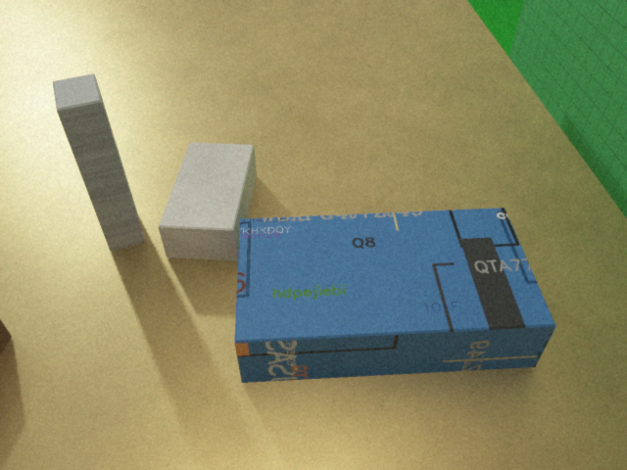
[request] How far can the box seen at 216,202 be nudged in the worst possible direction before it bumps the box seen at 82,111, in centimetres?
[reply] About 1.6 cm.
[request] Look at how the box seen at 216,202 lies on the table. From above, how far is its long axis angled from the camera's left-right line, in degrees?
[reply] About 86 degrees.
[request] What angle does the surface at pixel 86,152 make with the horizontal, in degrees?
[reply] About 90 degrees.
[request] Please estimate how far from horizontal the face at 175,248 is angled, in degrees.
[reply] About 90 degrees.
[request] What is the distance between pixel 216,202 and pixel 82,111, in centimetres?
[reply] About 8.6 cm.
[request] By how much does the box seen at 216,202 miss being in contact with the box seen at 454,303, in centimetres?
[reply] About 0.5 cm.
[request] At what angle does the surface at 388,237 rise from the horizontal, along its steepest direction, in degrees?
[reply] About 0 degrees.
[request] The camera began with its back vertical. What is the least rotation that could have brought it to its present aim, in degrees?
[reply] About 46 degrees.
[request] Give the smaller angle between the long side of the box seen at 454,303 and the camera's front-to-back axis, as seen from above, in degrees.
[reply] About 87 degrees.
